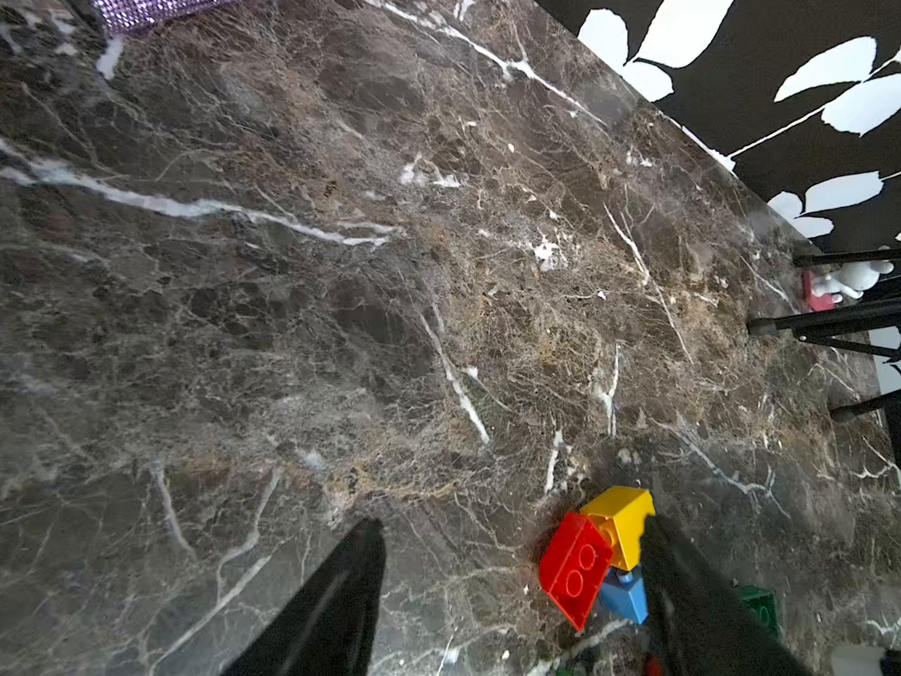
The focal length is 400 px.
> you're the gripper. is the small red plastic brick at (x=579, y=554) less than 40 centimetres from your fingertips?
yep
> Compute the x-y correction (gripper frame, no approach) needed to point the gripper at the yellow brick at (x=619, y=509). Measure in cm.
right 7.2 centimetres, down 13.9 centimetres
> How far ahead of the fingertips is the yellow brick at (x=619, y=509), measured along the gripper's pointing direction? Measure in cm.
11.4 centimetres
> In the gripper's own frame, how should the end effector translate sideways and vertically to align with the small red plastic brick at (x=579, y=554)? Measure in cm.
right 4.4 centimetres, down 14.9 centimetres
